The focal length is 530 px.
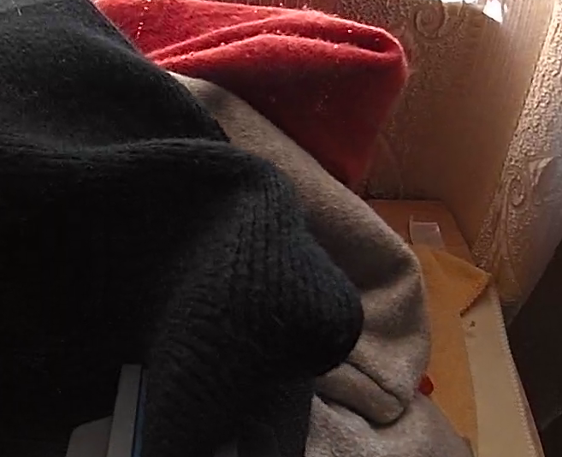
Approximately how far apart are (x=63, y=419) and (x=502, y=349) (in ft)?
0.920

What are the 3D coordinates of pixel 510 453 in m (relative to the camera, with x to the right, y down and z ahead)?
(0.134, 0.121, 0.256)

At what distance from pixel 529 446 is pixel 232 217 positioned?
25.2 cm

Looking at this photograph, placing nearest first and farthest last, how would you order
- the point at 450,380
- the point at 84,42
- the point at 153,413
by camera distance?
1. the point at 153,413
2. the point at 84,42
3. the point at 450,380

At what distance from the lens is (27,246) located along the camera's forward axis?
10.2 cm

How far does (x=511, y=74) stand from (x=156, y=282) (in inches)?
11.15

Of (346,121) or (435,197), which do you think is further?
(435,197)

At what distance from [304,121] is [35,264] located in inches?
5.09

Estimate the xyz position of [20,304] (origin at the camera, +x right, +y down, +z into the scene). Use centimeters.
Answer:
(-5.6, 1.7, 10.4)

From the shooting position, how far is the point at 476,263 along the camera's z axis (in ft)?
1.189

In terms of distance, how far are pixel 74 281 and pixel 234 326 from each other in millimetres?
40

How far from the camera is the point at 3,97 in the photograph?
0.365ft

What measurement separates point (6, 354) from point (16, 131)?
51 mm

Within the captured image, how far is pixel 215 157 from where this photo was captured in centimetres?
10.9

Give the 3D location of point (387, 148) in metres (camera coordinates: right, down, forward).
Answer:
(0.078, -0.057, 0.376)

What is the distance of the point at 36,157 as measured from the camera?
0.330ft

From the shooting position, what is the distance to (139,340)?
0.359ft

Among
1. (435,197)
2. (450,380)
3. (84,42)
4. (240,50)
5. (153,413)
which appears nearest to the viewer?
(153,413)

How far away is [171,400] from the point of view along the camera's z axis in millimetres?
85

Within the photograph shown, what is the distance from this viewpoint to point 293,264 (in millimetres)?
98

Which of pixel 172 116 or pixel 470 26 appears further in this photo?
pixel 470 26

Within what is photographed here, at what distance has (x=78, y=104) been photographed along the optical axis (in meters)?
0.122

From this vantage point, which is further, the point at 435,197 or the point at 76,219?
the point at 435,197
